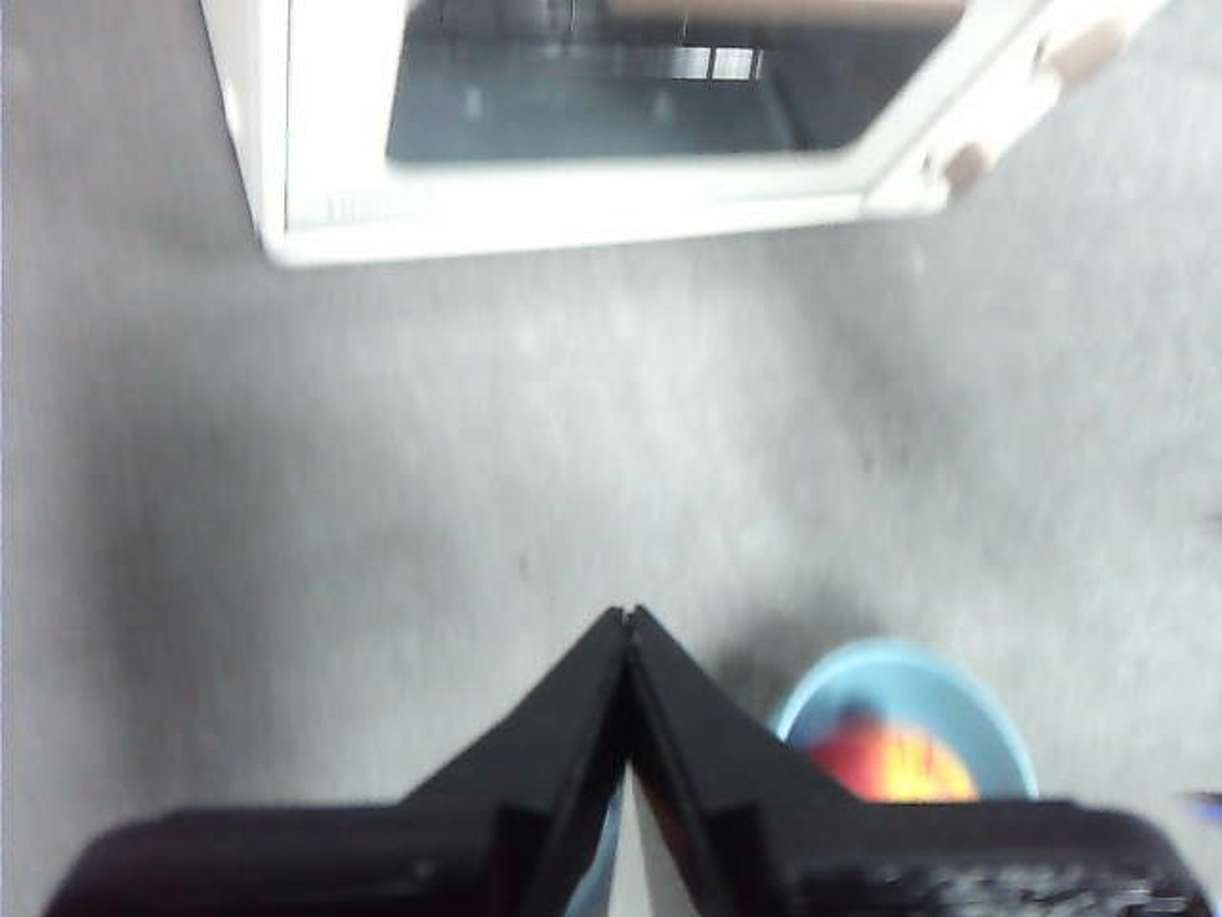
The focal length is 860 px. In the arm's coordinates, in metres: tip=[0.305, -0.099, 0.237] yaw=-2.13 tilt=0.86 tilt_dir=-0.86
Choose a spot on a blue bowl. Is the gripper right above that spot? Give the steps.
Blue bowl: pixel (888, 679)
Spot straight below the gripper: (427, 803)
Offset right in the picture ≈ 0.183 m
Offset up in the picture ≈ 0.049 m
Picture right, in the arm's axes = (cos(yaw), sin(yaw)) = (cos(-2.13), sin(-2.13)) = (-0.531, -0.848)
Picture up, in the arm's axes = (-sin(yaw), cos(yaw)) = (0.848, -0.531)
Move = offset right * picture right + offset up * picture up = 0.183 * (-0.531, -0.848) + 0.049 * (0.848, -0.531) = (-0.056, -0.181) m
Target = tip + move = (0.305, -0.099) + (-0.056, -0.181) = (0.249, -0.280) m
Length of the move = sqrt((-0.056)^2 + (-0.181)^2) = 0.189 m
Lined up (within 0.02 m)? 0.189 >= 0.02, so no
